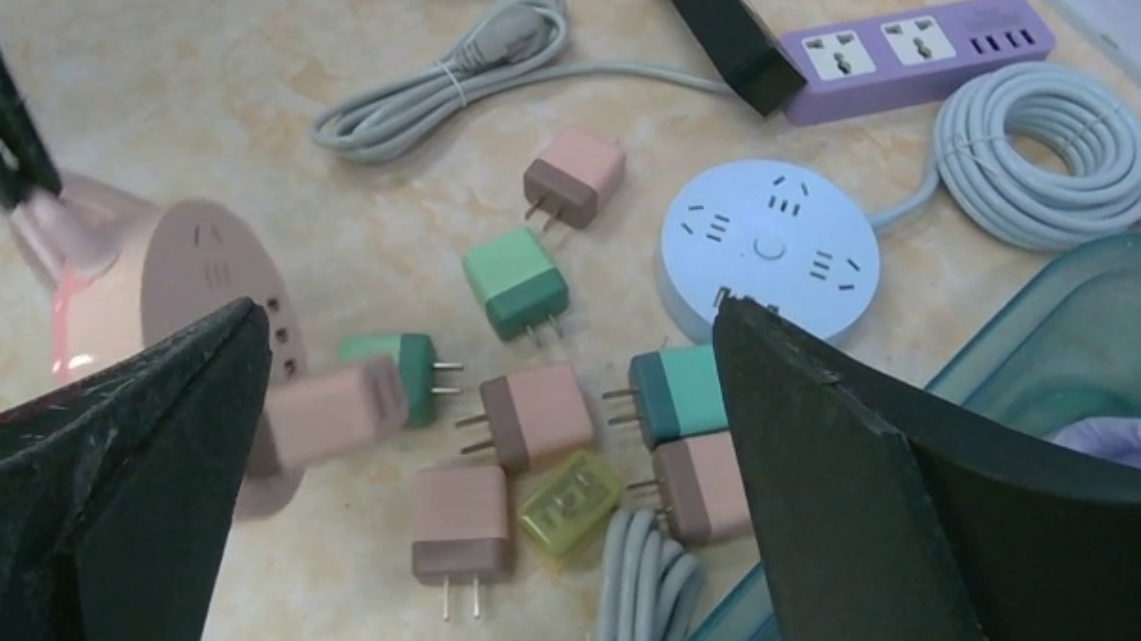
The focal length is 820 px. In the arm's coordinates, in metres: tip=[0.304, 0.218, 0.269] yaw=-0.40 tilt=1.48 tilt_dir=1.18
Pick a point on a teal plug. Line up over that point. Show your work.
Teal plug: pixel (676, 391)
Spot straight below the gripper: (521, 582)
Offset right in the image ≈ 0.072 m
Offset up in the image ≈ 0.076 m
Image right, in the arm's axes = (cos(yaw), sin(yaw)) = (cos(-0.40), sin(-0.40)) = (0.921, -0.389)
Image up, in the arm's axes = (-sin(yaw), cos(yaw)) = (0.389, 0.921)
Move = offset right × image right + offset up × image up = 0.072 × (0.921, -0.389) + 0.076 × (0.389, 0.921) = (0.096, 0.042) m
Goal = tip + move = (0.304, 0.218) + (0.096, 0.042) = (0.400, 0.260) m
Distance to move = √(0.096² + 0.042²) = 0.105 m
Lined up before the move (within 0.02 m)? 0.105 ≥ 0.02, so no
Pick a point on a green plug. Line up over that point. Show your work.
Green plug: pixel (515, 281)
Spot straight below the gripper: (521, 582)
Offset right in the image ≈ -0.002 m
Offset up in the image ≈ 0.135 m
Image right, in the arm's axes = (cos(yaw), sin(yaw)) = (cos(-0.40), sin(-0.40)) = (0.921, -0.389)
Image up, in the arm's axes = (-sin(yaw), cos(yaw)) = (0.389, 0.921)
Move = offset right × image right + offset up × image up = -0.002 × (0.921, -0.389) + 0.135 × (0.389, 0.921) = (0.051, 0.125) m
Goal = tip + move = (0.304, 0.218) + (0.051, 0.125) = (0.355, 0.343) m
Distance to move = √(0.051² + 0.125²) = 0.135 m
Lined up before the move (within 0.02 m)? 0.135 ≥ 0.02, so no
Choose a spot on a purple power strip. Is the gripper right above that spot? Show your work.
Purple power strip: pixel (892, 61)
Spot straight below the gripper: (521, 582)
Offset right in the image ≈ 0.216 m
Offset up in the image ≈ 0.268 m
Image right, in the arm's axes = (cos(yaw), sin(yaw)) = (cos(-0.40), sin(-0.40)) = (0.921, -0.389)
Image up, in the arm's axes = (-sin(yaw), cos(yaw)) = (0.389, 0.921)
Move = offset right × image right + offset up × image up = 0.216 × (0.921, -0.389) + 0.268 × (0.389, 0.921) = (0.303, 0.163) m
Goal = tip + move = (0.304, 0.218) + (0.303, 0.163) = (0.607, 0.381) m
Distance to move = √(0.303² + 0.163²) = 0.344 m
Lined up (within 0.02 m)? 0.344 ≥ 0.02, so no
